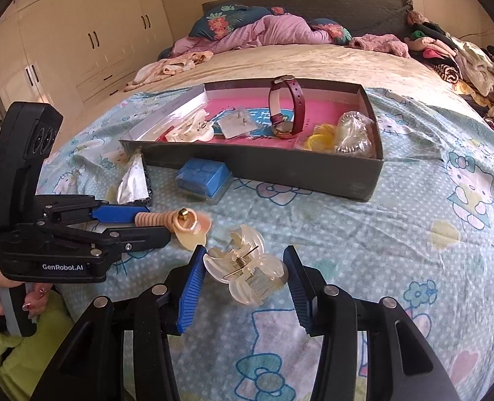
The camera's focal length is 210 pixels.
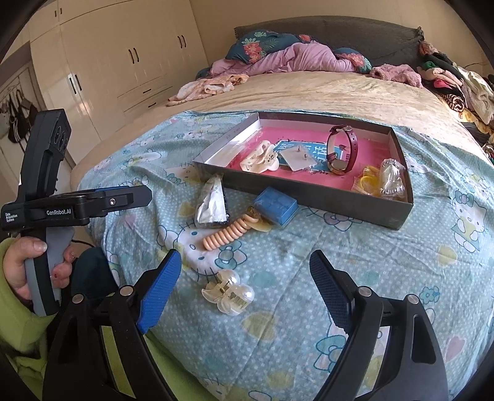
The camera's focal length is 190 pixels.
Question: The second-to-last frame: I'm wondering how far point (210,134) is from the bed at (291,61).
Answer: 54.7 cm

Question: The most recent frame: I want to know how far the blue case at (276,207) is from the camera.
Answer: 20.2 cm

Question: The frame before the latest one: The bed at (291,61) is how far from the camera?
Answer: 57.4 cm

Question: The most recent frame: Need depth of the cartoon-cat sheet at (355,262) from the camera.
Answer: 16.1 cm

